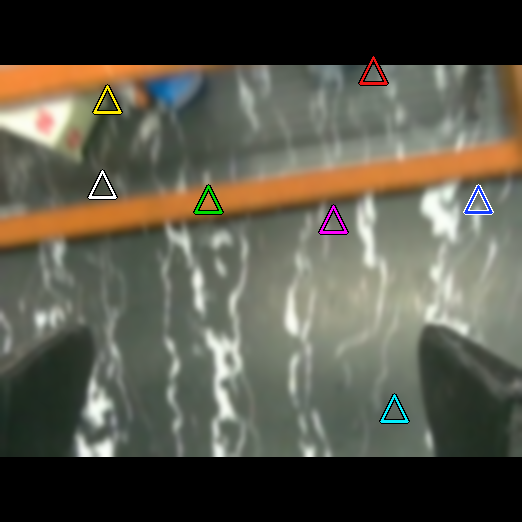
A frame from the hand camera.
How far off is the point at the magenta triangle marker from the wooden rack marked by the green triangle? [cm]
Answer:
9.1
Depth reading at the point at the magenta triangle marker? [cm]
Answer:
42.7
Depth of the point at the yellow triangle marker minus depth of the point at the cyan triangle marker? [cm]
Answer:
6.5
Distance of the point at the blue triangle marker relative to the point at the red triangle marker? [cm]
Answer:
12.3
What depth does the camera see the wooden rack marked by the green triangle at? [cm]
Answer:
42.1
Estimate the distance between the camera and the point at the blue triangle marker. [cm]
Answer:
40.9
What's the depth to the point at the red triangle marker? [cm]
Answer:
43.5
